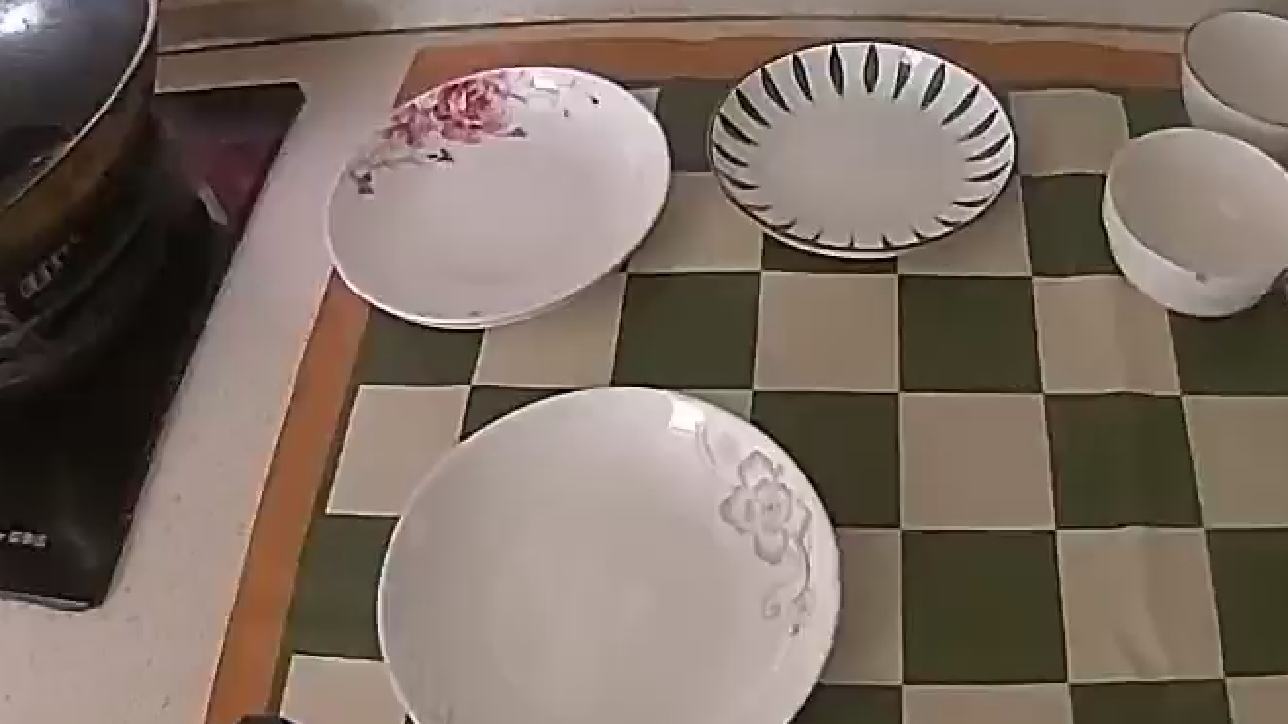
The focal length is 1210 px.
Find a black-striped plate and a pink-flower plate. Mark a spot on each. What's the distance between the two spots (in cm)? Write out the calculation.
Black-striped plate: pixel (864, 145), depth ≈ 74.9 cm
Pink-flower plate: pixel (502, 194), depth ≈ 72.4 cm
Gap in the image plane ≈ 22.8 cm
Depth gap = 74.9 − 72.4 = 2.5 cm
Straight-line distance = √(gap in the image plane² + depth gap²) = √(22.8² + 2.5²) = 22.9 cm
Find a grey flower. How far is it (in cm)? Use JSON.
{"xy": [609, 595], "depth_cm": 57.7}
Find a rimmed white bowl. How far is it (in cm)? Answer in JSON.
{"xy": [1269, 83], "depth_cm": 74.7}
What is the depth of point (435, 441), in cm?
62.4
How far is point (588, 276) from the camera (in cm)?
67.9
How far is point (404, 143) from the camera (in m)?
0.744
